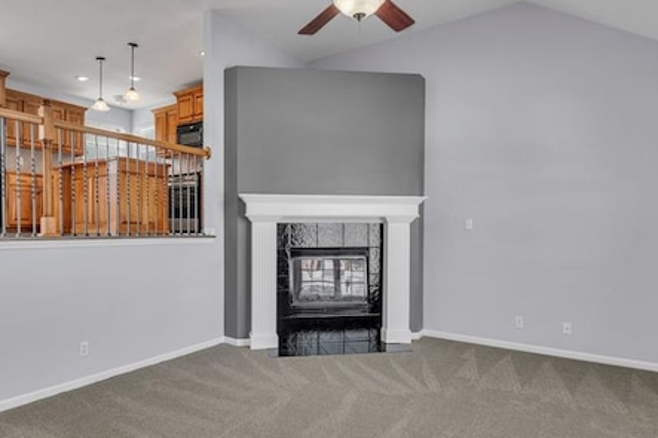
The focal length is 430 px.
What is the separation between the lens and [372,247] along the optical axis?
15.7ft

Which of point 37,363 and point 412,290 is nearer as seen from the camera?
point 37,363

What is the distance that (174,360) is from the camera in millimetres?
3634

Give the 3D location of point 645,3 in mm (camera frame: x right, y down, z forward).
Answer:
(2234, -1541, 3503)

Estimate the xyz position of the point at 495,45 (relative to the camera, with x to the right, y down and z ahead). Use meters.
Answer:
(1.61, -1.72, 4.63)

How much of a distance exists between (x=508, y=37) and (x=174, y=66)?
4.08 m

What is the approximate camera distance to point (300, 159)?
14.2 feet

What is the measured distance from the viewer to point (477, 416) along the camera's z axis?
111 inches

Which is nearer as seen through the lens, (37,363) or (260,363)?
(37,363)

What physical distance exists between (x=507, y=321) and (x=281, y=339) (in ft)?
7.31

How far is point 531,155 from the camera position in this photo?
4451 mm

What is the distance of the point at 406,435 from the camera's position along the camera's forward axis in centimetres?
249

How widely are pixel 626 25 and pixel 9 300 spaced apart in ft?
16.8

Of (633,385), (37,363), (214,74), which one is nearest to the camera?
(37,363)

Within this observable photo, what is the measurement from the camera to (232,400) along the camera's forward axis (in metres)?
2.87

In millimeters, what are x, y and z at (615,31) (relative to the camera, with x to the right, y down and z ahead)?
(2404, -1591, 4122)

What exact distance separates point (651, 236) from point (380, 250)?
224 cm

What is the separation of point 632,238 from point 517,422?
7.17 ft

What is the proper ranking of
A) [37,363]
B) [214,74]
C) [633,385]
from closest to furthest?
[37,363] → [633,385] → [214,74]

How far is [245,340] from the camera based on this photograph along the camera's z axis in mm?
4180

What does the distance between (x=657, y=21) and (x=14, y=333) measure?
5.11 metres

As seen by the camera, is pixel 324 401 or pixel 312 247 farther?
pixel 312 247

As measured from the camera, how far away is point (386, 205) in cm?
447
